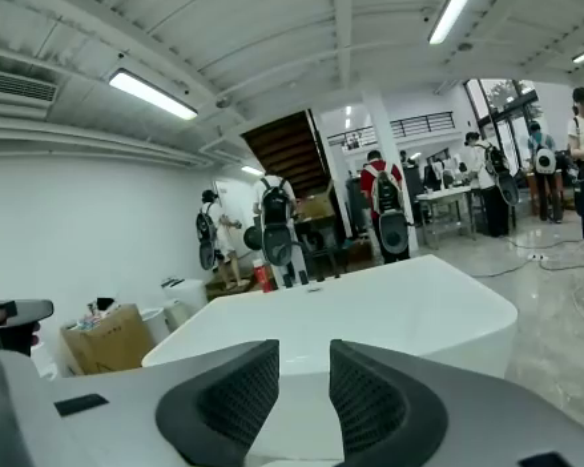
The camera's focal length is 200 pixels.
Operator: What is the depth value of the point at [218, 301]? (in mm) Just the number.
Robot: 1334
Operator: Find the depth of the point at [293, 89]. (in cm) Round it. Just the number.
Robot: 270
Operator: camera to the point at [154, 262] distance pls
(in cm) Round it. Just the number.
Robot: 267
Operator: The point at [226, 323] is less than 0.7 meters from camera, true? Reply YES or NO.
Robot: NO
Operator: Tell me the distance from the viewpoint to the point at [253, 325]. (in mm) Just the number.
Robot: 919
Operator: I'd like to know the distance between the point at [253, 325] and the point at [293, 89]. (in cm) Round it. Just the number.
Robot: 318
